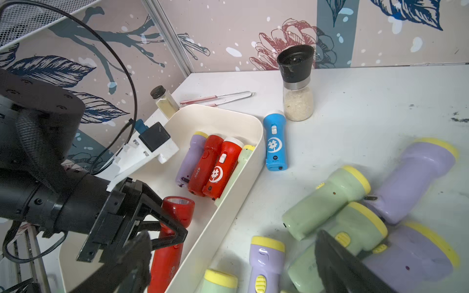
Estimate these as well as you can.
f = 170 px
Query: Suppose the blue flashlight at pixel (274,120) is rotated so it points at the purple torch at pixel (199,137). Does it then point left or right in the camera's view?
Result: left
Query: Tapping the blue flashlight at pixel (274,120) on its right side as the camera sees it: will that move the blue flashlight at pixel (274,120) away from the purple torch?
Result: no
